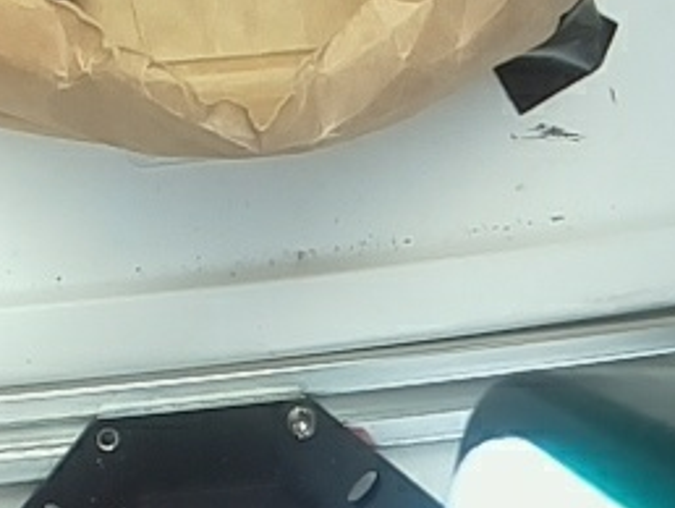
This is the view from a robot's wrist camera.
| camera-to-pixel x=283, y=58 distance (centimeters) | 27 |
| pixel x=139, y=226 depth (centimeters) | 27 |
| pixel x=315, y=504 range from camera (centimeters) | 27 |
